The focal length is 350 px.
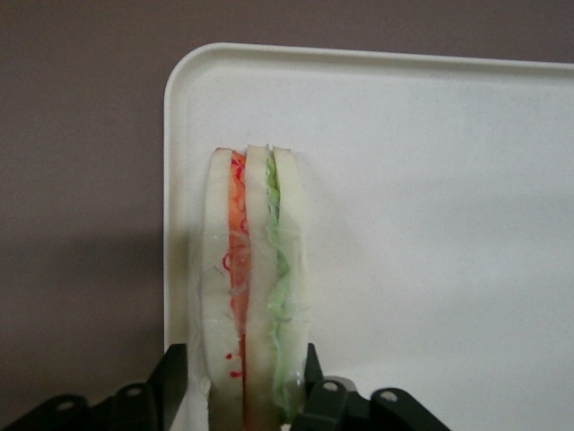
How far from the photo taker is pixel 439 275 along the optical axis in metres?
0.228

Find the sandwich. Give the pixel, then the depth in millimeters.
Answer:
(256, 269), 141 millimeters

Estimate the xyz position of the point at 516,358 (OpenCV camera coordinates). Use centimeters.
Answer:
(15.5, 9.5, 23.6)

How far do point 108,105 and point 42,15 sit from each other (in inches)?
2.41

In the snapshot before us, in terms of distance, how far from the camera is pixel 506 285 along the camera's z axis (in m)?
0.232

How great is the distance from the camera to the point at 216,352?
13.0cm

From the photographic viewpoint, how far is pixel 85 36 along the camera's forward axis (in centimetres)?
20.5

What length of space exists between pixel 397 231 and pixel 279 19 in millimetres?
151

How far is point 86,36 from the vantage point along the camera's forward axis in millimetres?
205

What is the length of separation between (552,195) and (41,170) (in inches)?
12.82

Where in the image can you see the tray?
(430, 224)

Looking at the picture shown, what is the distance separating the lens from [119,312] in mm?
220

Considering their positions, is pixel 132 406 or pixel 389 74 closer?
pixel 132 406

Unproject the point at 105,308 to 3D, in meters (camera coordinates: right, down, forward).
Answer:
(-0.116, 0.056, 0.219)

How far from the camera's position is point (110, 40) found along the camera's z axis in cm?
20.6

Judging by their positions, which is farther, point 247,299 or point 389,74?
point 389,74

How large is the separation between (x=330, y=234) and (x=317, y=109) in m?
0.078

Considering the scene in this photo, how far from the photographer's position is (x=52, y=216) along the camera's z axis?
21.2 centimetres

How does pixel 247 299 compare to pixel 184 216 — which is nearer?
pixel 247 299
